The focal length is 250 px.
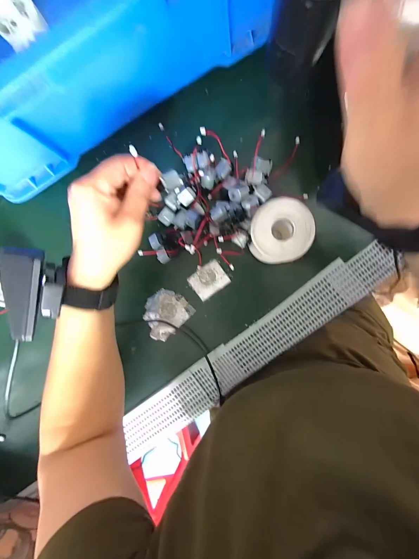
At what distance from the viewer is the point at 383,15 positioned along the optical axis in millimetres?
84

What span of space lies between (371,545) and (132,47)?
384 mm

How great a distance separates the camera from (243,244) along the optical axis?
1.010ft

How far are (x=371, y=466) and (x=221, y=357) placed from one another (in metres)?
0.190

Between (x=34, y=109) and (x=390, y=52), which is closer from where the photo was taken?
(x=390, y=52)

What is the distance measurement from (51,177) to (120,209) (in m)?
0.167

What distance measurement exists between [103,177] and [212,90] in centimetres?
21.5

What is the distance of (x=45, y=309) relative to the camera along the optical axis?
20.3 cm

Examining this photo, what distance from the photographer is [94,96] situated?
0.811ft

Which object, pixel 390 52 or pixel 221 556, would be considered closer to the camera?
pixel 390 52

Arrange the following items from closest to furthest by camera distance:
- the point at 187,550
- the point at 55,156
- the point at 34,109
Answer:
1. the point at 187,550
2. the point at 34,109
3. the point at 55,156

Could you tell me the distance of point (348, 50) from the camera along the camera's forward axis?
9.2 centimetres

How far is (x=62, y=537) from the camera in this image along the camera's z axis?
0.188m

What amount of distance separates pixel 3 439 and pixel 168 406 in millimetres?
257

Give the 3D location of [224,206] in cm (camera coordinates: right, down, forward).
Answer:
(1.7, -8.5, 29.0)

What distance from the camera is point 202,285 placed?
0.331 m

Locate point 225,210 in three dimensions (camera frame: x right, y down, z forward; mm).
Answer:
(18, -79, 289)

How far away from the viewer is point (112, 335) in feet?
0.865

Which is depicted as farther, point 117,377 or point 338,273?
point 338,273

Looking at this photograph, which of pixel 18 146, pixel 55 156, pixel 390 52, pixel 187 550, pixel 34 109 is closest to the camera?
pixel 390 52

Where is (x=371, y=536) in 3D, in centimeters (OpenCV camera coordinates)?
(8.9, 14.2, 13.9)

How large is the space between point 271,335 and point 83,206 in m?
0.255

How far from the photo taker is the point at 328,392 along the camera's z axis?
0.762 feet
